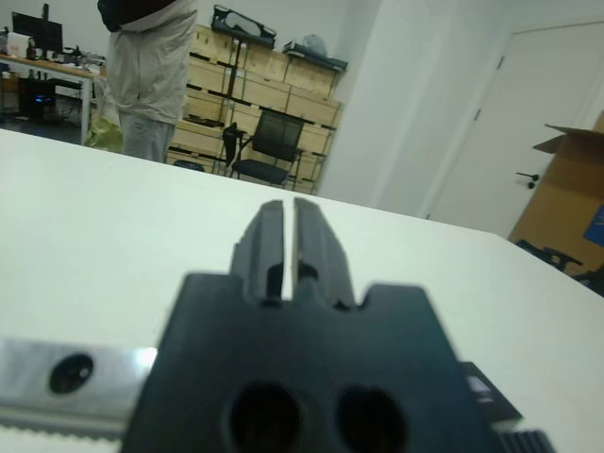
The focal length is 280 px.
(1) Not the pixel distance, the real one: how far is the spot at (x=461, y=267) from the spot at (x=169, y=243)?
Solution: 0.463 m
(2) Find the depth of the spot at (x=91, y=244).
Solution: 0.281 m
(3) What's the camera depth reading for the spot at (x=71, y=232)?
Solution: 0.291 m
